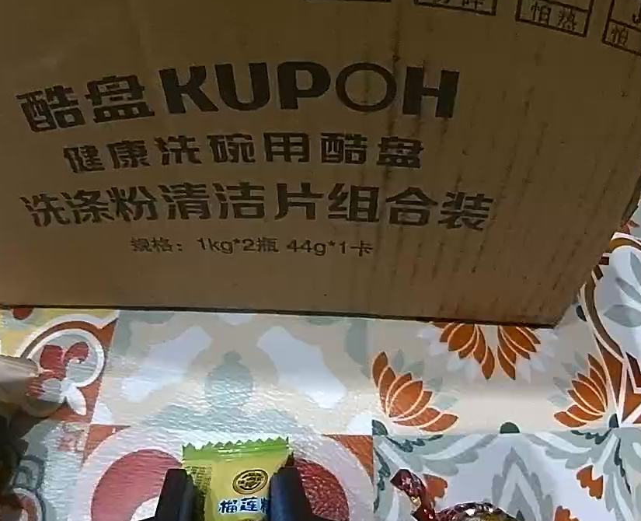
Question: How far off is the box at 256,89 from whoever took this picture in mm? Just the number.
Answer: 99

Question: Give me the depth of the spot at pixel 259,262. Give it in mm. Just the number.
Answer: 144

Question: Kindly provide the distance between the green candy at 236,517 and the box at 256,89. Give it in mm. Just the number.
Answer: 101

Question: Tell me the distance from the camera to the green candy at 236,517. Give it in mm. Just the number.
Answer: 105

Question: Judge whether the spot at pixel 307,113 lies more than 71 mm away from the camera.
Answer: yes

